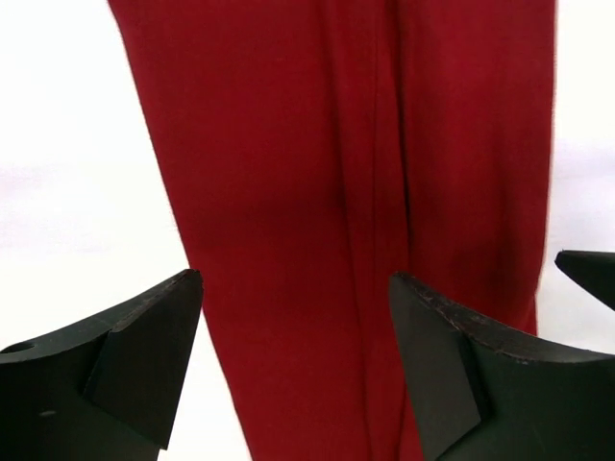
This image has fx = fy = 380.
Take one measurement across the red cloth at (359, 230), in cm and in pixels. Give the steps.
Real size ~ 21.7 cm
Edges: (180, 230), (544, 230)
Size in the image = 544 - 180 = 364 px
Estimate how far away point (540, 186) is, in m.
0.218
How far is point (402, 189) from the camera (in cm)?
21.6
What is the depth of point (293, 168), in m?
0.209
